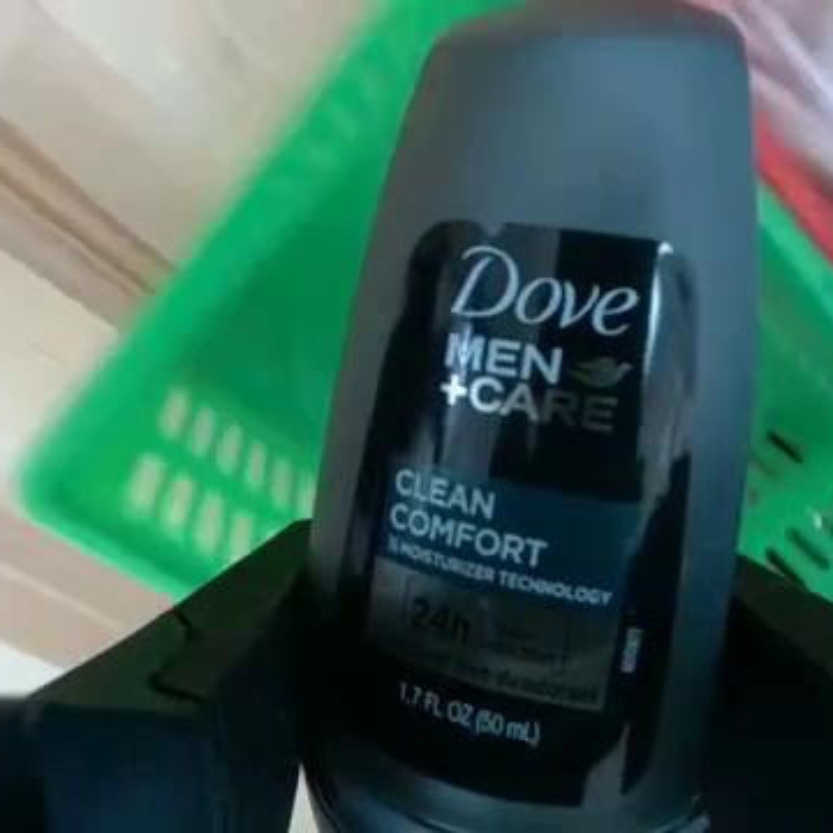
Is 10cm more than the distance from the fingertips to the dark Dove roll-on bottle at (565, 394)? yes
